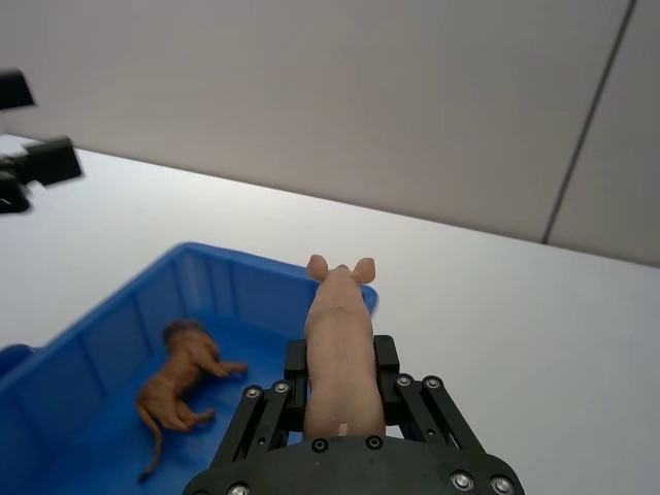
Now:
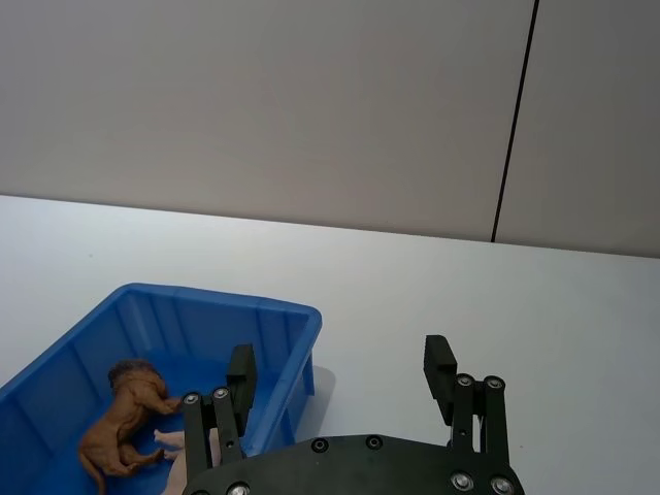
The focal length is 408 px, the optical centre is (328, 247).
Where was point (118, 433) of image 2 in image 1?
[174, 389]
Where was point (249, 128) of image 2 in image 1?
[309, 101]
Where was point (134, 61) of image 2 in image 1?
[203, 22]
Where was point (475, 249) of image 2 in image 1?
[527, 248]
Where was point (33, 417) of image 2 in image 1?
[96, 359]
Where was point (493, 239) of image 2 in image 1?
[545, 240]
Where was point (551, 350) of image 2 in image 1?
[602, 360]
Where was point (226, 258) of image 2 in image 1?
[274, 229]
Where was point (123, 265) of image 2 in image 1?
[173, 225]
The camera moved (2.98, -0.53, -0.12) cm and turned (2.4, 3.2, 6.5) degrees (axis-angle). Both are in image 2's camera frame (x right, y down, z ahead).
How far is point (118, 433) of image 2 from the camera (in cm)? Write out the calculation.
Match in image 1: (174, 389)
Lens distortion: small
Corrected for the turn = (174, 389) rotated by (-2.4, -3.2, -6.5) degrees = (163, 430)
Disparity in x = 163 − 118 = 45 px
Pixels from centre = 163 − 328 = -165 px
Depth = (focal length × move right − pixels from centre × move ahead) / disparity = (408 × 2.98 − (-165) × (-0.12)) / 45 = (1215.84 − 19.8) / 45 = 1196.04 / 45 = 26.6 cm
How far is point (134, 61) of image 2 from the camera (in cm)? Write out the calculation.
Match in image 1: (203, 22)
Lens distortion: small
Corrected for the turn = (203, 22) rotated by (-2.4, -3.2, -6.5) degrees = (157, 56)
Disparity in x = 157 − 134 = 23 px
Pixels from centre = 157 − 328 = -171 px
Depth = (focal length × move right − pixels from centre × move ahead) / disparity = (408 × 2.98 − (-171) × (-0.12)) / 23 = (1215.84 − 20.52) / 23 = 1195.32 / 23 = 52.0 cm
